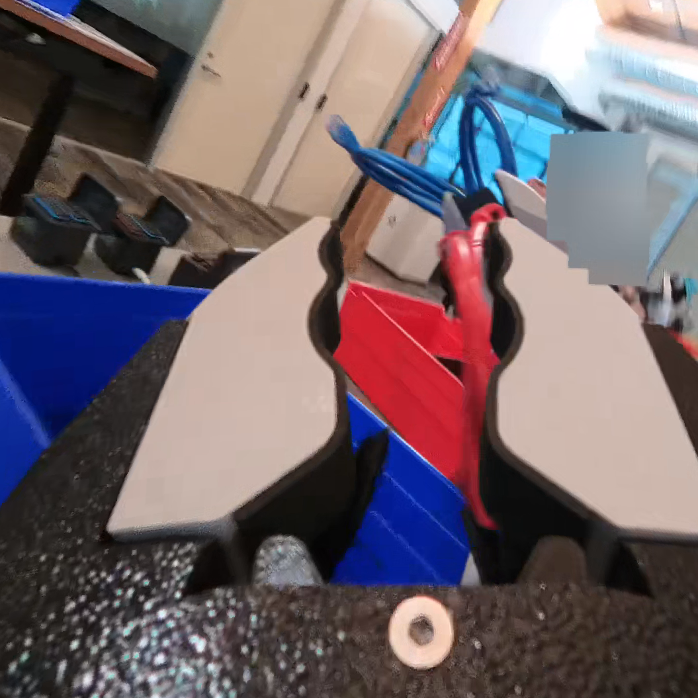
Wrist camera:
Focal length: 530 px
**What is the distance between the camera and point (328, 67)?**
4.566m

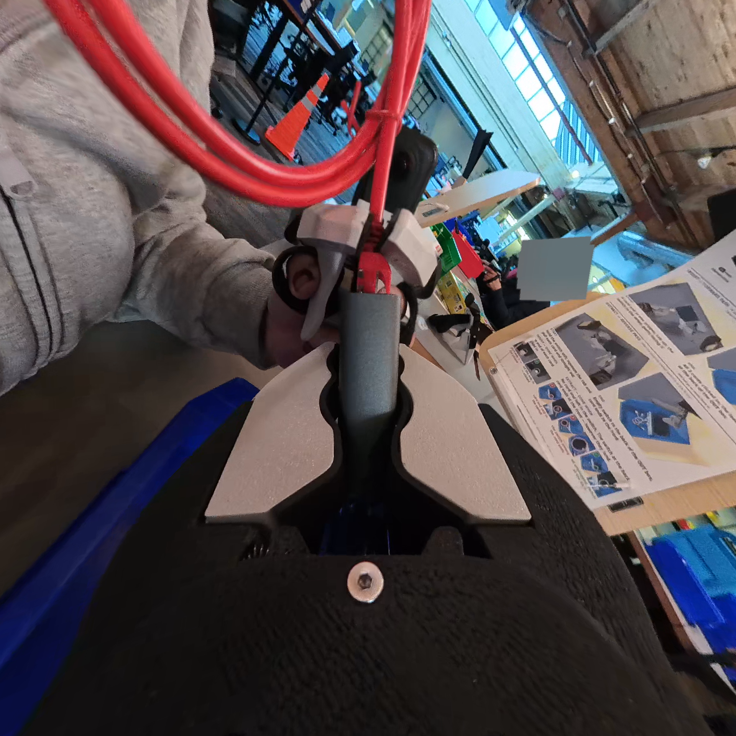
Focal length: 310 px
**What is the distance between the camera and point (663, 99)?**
3.969m

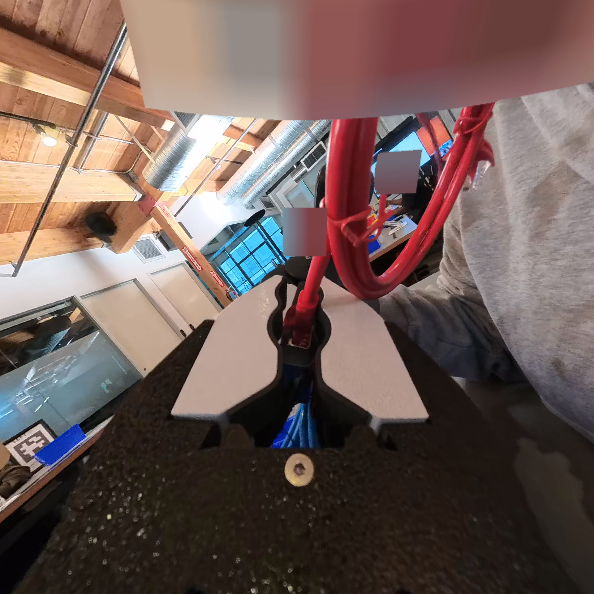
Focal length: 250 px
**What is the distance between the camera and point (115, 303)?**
3.988m

